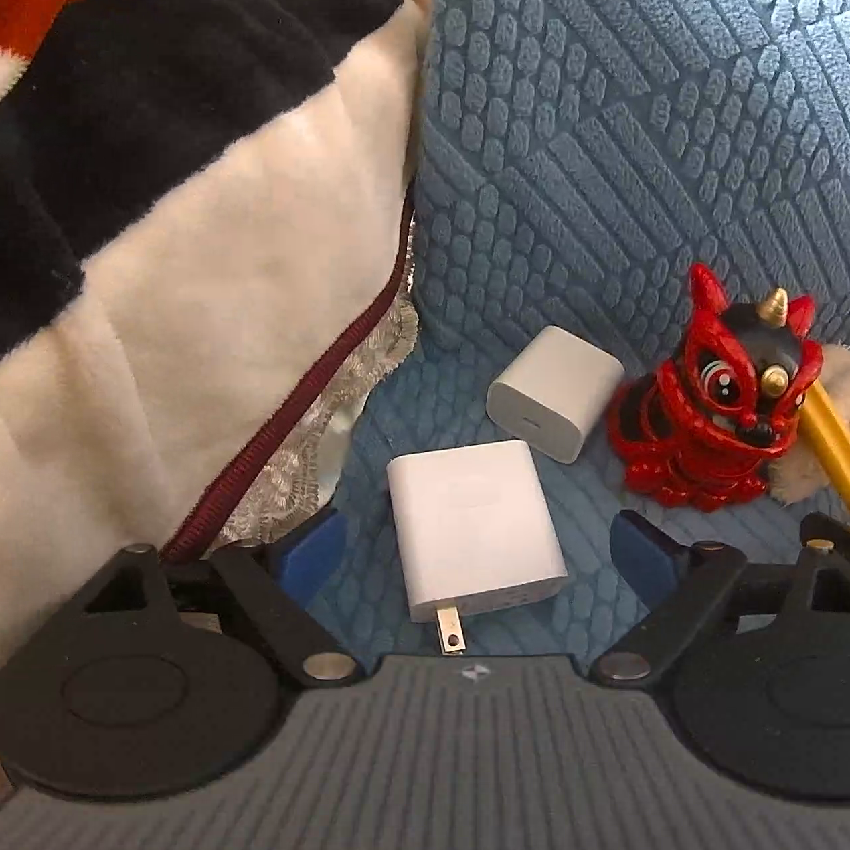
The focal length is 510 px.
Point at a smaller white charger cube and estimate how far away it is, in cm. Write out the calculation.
Location: (557, 392)
Opposite edges: (508, 365), (599, 417)
Size in the image = sqrt((599 - 508)**2 + (417 - 365)**2) = 105 px
Real size ~ 4.1 cm
Depth = focal length * real size / size in the image = 510 * 4.1 / 105 = 19.9 cm
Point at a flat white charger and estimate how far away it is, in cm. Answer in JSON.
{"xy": [476, 529], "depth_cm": 15.9}
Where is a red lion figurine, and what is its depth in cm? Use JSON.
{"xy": [714, 409], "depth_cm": 15.7}
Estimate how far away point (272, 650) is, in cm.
6.3
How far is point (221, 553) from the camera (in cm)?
8.8
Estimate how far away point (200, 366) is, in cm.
9.5
